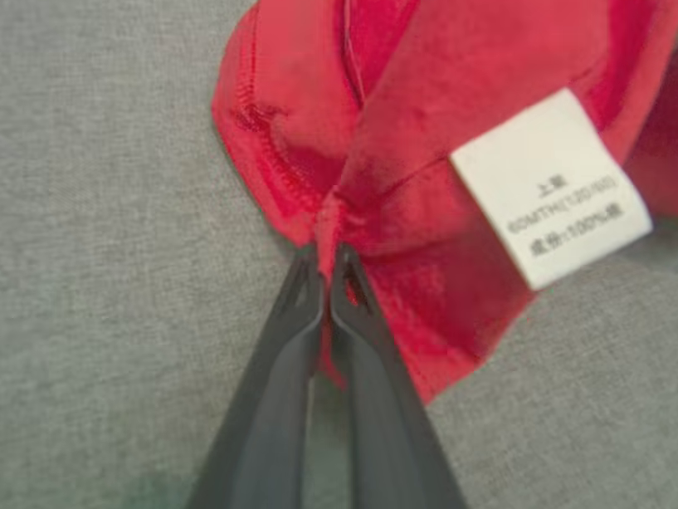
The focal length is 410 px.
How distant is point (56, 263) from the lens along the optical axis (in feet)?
0.32

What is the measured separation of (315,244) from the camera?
0.10m

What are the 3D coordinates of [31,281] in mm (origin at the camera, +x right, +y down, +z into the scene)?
(-75, 7, 94)

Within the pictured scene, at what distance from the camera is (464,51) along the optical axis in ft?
0.26

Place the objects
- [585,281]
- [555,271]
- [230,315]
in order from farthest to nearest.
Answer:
1. [585,281]
2. [230,315]
3. [555,271]

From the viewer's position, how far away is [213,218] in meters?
0.11

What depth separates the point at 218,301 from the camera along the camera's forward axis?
0.342 ft

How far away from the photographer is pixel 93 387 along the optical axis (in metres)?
0.09

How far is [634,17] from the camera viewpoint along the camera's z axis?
0.268 feet

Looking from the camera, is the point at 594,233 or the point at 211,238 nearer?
the point at 594,233

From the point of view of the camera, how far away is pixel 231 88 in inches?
4.74

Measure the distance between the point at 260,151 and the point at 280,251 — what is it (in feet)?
0.10

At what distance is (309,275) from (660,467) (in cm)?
11.8

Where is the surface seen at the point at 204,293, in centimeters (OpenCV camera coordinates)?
(-3.5, 1.0, 10.4)

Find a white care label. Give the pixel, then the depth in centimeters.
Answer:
(550, 186), 7.8 centimeters

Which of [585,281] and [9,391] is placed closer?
[9,391]

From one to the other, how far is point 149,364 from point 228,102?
0.08 metres

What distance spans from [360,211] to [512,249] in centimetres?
3.6
